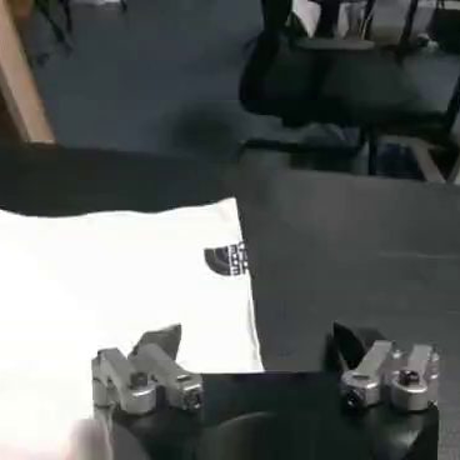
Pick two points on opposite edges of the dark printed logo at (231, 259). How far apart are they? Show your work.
Real size: about 2.5 cm
Edges: (208, 264), (246, 257)
Size in pixels = sqrt((246 - 208)^2 + (264 - 257)^2) = 39 px
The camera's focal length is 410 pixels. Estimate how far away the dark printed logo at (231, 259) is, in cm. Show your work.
Depth = focal length * real size / size in pixels = 410 * 2.5 / 39 = 26.3 cm
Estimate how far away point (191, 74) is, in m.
2.752
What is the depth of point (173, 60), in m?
2.932
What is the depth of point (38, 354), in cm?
21.1
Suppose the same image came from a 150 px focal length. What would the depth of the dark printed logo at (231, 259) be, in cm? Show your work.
Depth = focal length * real size / size in pixels = 150 * 2.5 / 39 = 9.6 cm
